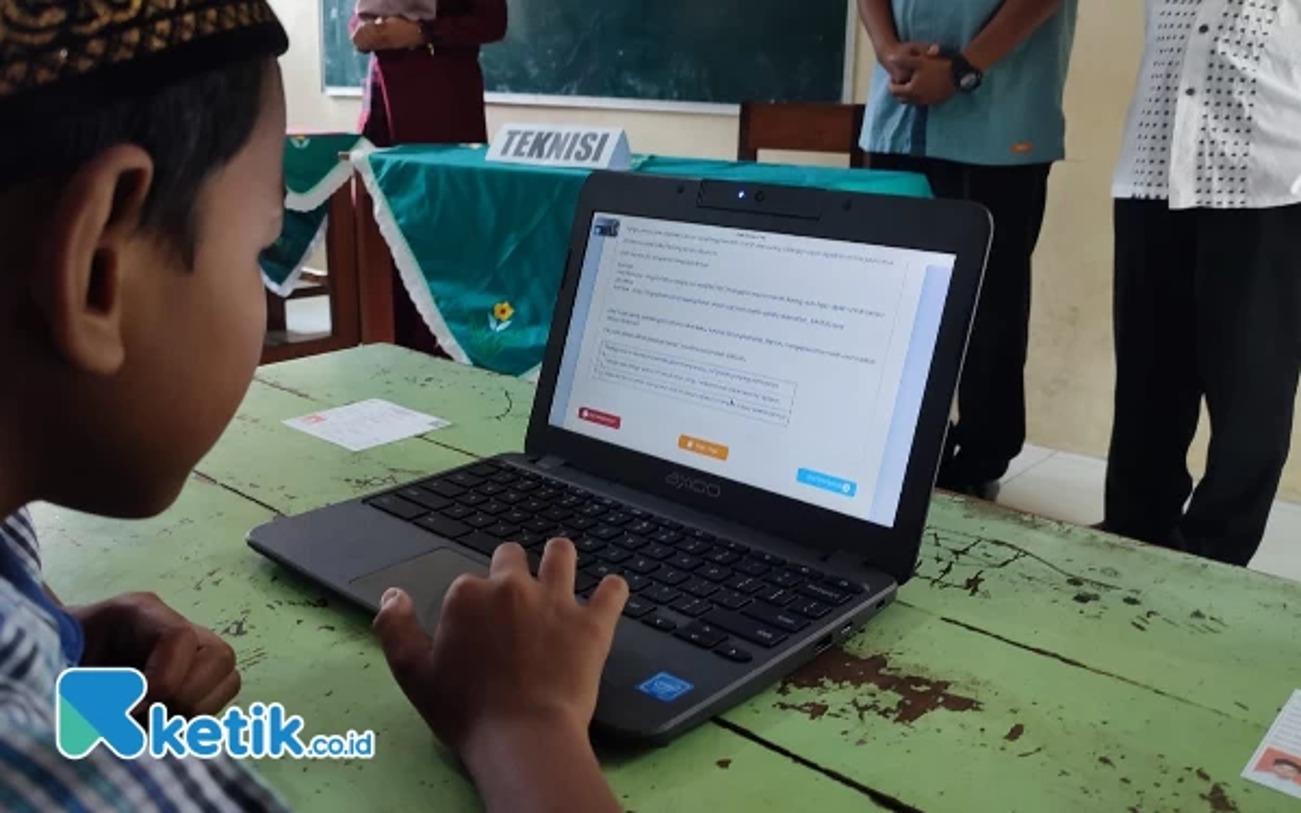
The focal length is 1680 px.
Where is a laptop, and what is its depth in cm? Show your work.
Location: (705, 434)
Edge pixels: (432, 629), (985, 233)
Span in pixels = √((985 − 432)² + (629 − 233)²) = 680 px
True span ≈ 39.2 cm
Distance = focal length × true span ÷ span in pixels = 1680 × 39.2 ÷ 680 = 96.8 cm
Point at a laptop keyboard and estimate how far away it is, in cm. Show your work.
Location: (627, 551)
Edge pixels: (371, 499), (822, 616)
Span in pixels = √((822 − 371)² + (616 − 499)²) = 466 px
True span ≈ 26.1 cm
Distance = focal length × true span ÷ span in pixels = 1680 × 26.1 ÷ 466 = 94.1 cm
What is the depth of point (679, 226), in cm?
102.3
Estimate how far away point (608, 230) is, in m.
1.048
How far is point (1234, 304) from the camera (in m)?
1.490
